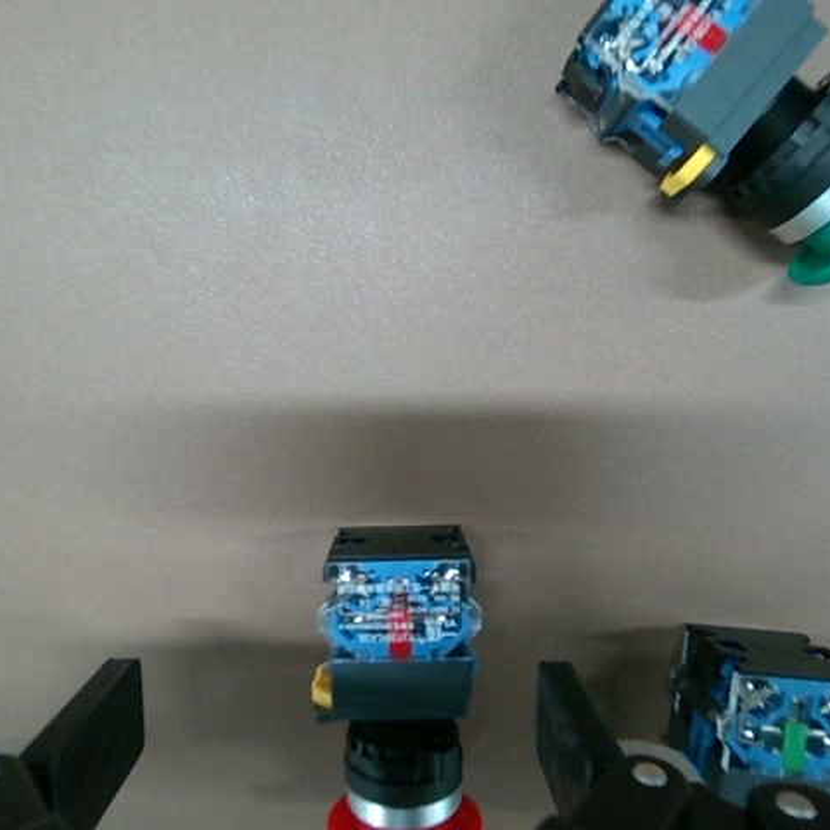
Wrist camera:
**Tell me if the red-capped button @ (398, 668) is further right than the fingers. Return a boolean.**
True

